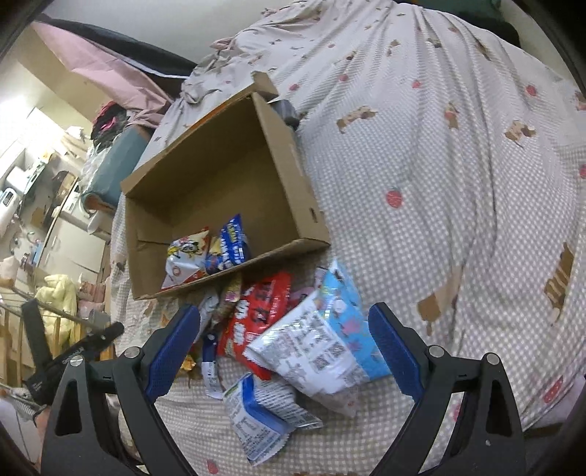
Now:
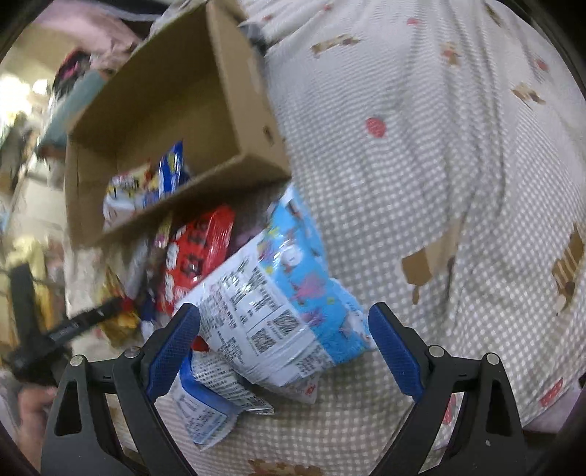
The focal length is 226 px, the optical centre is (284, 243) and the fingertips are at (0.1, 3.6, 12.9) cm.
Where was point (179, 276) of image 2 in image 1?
[250, 324]
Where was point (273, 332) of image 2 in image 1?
[328, 356]
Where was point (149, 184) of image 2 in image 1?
[210, 248]
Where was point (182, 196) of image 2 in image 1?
[250, 266]
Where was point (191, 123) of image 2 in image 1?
[242, 195]
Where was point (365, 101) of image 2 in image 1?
[385, 175]
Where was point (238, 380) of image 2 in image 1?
[295, 401]
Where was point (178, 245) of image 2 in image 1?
[248, 301]
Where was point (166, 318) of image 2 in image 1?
[229, 358]
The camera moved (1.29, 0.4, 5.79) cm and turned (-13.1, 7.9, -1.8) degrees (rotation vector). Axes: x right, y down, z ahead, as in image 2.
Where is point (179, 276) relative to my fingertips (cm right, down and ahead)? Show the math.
Match in image 1: (250, 324)
Lens distortion: too large to triangulate
Depth by eye ≈ 14.5 cm
Right of the camera ≈ -7.3 cm
Down from the camera ≈ 2.3 cm
From the fingertips = (right, down, depth) − fingertips = (-7.3, 2.3, 14.5) − (0.1, 3.6, 12.9) = (-7.4, -1.3, 1.6) cm
Is that point where the fingertips would close? no
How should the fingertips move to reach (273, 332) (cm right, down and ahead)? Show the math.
Match in image 1: (328, 356)
Lens distortion: too large to triangulate
Depth by eye ≈ 9.9 cm
Right of the camera ≈ -0.5 cm
Down from the camera ≈ 4.1 cm
From the fingertips = (right, down, depth) − fingertips = (-0.5, 4.1, 9.9) − (0.1, 3.6, 12.9) = (-0.6, 0.5, -3.0) cm
Is that point where the fingertips would close? maybe
